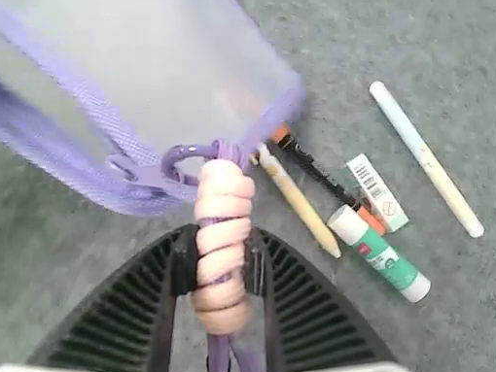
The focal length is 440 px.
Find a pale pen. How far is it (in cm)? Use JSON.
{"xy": [424, 161], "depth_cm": 33.8}
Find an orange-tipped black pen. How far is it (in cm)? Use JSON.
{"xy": [317, 172], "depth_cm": 31.8}
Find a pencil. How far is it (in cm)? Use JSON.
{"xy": [299, 200], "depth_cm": 30.6}
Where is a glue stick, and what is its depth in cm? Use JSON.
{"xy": [381, 257], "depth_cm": 30.0}
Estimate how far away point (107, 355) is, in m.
0.08
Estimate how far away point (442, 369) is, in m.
0.31
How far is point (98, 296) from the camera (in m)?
0.09
